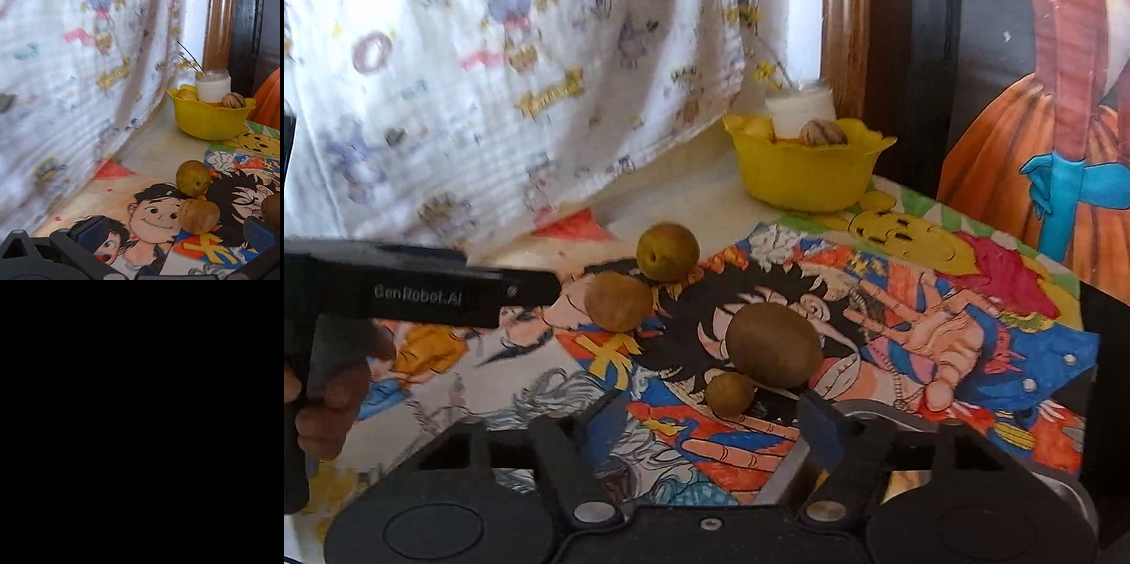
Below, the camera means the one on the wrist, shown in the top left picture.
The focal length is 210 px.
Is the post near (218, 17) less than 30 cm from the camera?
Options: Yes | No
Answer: No
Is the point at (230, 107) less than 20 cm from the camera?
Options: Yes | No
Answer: No
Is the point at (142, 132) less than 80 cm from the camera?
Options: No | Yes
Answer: Yes
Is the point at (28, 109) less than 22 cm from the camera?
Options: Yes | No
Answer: Yes
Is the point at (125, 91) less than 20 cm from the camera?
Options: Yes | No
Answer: No
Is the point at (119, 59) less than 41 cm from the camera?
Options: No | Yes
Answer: Yes
